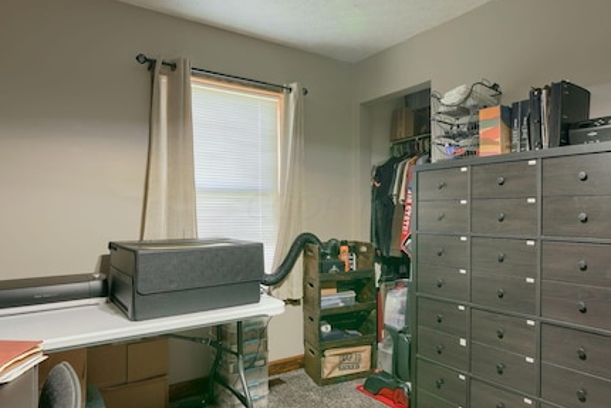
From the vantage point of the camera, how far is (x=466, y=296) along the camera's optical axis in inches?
83.9

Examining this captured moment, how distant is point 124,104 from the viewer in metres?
2.75

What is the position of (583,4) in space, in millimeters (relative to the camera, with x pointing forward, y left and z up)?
(2050, -1462, 1043)

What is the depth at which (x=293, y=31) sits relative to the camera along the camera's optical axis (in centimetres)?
306

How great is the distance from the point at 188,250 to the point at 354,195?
193cm

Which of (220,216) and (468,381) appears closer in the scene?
(468,381)

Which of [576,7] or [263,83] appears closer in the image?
[576,7]

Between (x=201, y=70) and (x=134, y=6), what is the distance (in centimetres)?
55

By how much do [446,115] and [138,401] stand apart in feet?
8.69

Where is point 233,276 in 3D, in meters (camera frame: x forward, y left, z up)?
(2.18, 0.36, -0.38)

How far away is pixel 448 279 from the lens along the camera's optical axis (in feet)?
7.35

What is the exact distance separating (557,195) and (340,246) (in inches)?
69.1

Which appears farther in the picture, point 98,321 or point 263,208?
point 263,208

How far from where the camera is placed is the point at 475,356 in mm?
2075

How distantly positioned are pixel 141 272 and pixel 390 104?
2.78m

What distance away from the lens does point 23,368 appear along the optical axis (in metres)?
0.89

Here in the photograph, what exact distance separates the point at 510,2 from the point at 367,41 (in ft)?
3.64

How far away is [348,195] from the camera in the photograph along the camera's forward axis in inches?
144

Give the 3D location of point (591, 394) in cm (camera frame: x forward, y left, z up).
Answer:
(161, -119, -79)

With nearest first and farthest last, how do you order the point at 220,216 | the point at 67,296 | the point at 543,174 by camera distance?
1. the point at 543,174
2. the point at 67,296
3. the point at 220,216

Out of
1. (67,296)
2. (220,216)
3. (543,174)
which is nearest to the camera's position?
(543,174)

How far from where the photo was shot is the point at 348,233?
367 centimetres

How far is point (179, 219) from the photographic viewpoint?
2.81m
